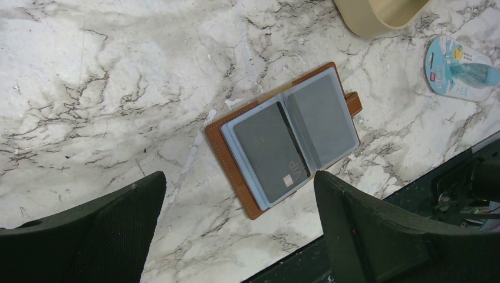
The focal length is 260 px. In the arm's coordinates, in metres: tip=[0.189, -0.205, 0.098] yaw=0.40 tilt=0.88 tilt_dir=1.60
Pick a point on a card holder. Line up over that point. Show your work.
Card holder: at (226, 158)
Going straight down, the gripper lands at: (203, 158)
Offset right in the picture ≈ 0.019 m
Offset up in the picture ≈ -0.001 m
Picture right, in the arm's axes = (cos(yaw), sin(yaw)) = (cos(0.40), sin(0.40)) = (0.921, 0.389)
Picture up, in the arm's axes = (-sin(yaw), cos(yaw)) = (-0.389, 0.921)
Move = offset right · picture right + offset up · picture up = 0.019 · (0.921, 0.389) + (-0.001) · (-0.389, 0.921) = (0.018, 0.006) m
New position = tip + move = (0.189, -0.205) + (0.018, 0.006) = (0.207, -0.199) m
Distance to move = √(0.018² + 0.006²) = 0.019 m
Lined up before the move (within 0.02 m)? 0.019 < 0.02, so yes
